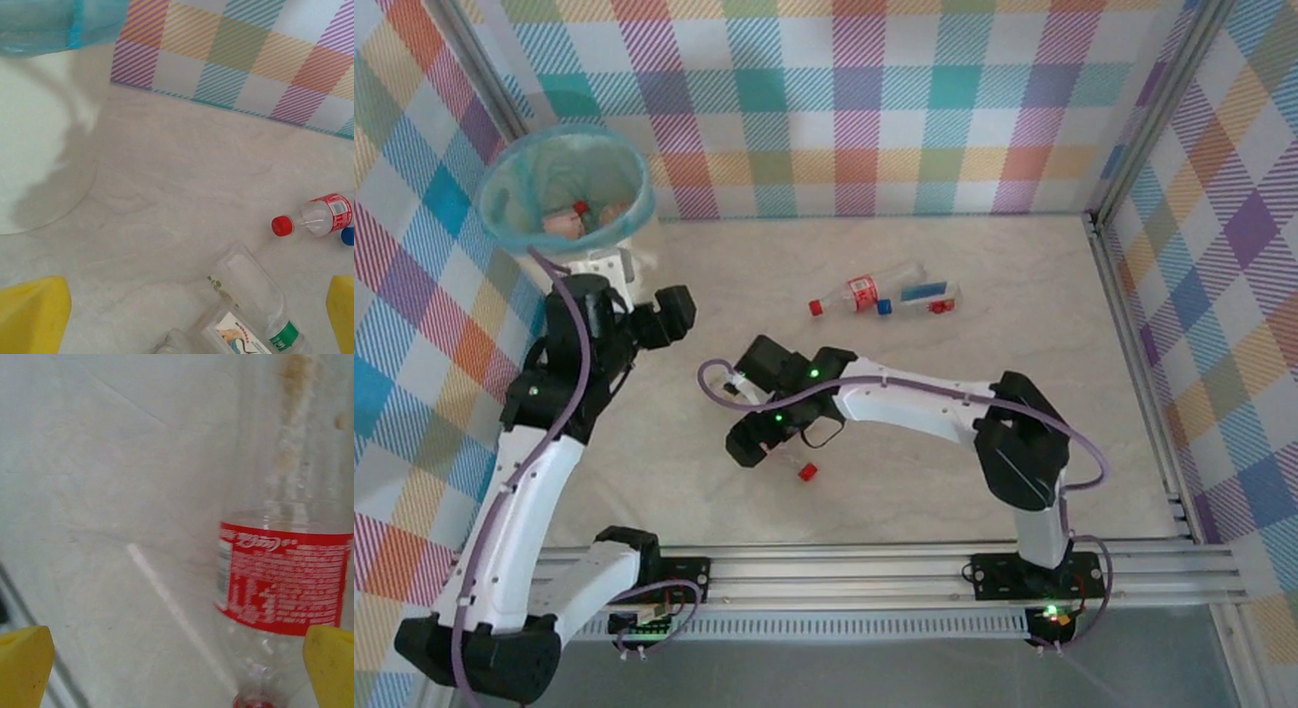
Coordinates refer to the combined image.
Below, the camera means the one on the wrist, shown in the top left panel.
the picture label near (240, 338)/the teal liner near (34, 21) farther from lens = picture label
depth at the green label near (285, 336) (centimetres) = 34.5
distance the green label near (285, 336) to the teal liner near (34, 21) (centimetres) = 38.7
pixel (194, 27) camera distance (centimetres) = 50.3
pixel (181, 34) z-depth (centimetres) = 51.4
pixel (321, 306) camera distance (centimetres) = 41.8
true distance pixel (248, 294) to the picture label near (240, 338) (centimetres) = 5.0
